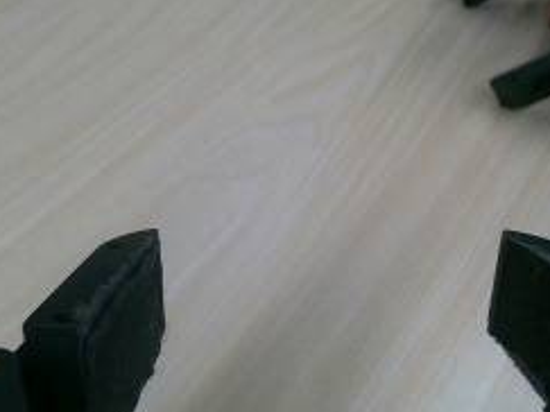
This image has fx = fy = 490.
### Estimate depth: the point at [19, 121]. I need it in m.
0.230

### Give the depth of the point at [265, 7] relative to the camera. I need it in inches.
11.3

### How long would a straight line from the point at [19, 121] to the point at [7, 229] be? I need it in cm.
5.7

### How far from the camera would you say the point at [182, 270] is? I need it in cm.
20.0

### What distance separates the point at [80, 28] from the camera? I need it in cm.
26.3

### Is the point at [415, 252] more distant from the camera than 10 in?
No.

